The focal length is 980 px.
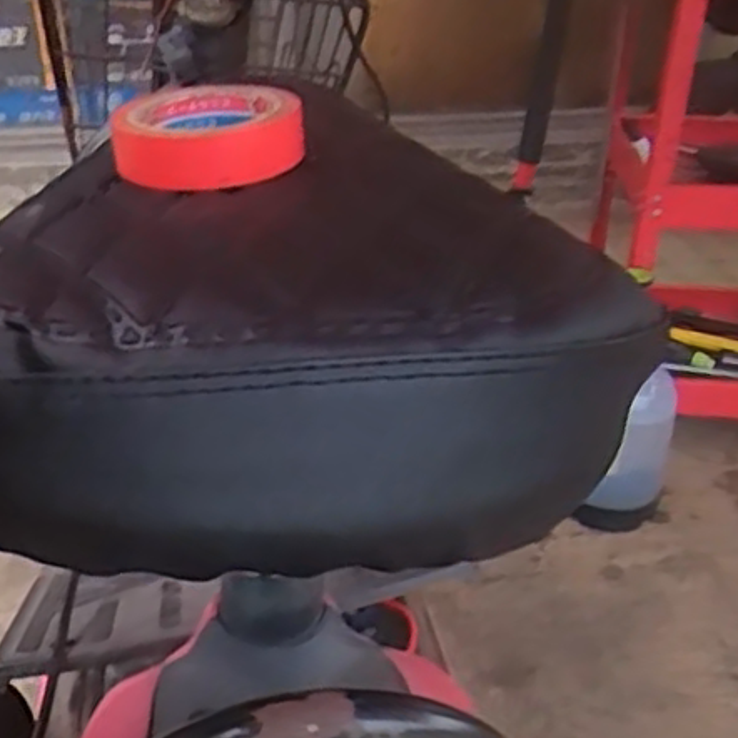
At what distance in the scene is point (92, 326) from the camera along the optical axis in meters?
0.214

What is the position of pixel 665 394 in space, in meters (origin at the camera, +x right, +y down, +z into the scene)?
(0.389, 0.035, 1.296)

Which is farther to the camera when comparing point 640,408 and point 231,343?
point 640,408

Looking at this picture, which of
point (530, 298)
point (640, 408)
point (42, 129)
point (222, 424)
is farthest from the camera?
point (42, 129)

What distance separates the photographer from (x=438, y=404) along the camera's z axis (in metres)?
0.220

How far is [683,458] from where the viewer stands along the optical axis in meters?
1.531

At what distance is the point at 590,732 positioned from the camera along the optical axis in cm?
105.0

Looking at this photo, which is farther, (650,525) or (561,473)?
(650,525)

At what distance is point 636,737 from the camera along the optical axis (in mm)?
1039

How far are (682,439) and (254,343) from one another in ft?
4.846

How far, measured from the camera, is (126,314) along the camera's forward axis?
21.6 centimetres

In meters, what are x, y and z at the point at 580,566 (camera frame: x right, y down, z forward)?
(0.279, 0.262, 1.294)

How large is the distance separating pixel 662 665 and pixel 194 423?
1.052 metres

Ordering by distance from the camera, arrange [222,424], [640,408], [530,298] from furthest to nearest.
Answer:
[640,408]
[530,298]
[222,424]

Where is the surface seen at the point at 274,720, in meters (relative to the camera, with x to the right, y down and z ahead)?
(-0.026, 0.098, 0.269)

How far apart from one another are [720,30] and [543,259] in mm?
2296

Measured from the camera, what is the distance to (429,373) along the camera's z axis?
0.218m

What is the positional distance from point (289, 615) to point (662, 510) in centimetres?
109.8

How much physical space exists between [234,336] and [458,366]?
50 mm

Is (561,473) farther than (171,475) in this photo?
Yes

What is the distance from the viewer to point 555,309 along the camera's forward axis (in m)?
0.238

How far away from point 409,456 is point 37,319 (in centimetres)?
8.9

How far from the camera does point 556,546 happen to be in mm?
1318
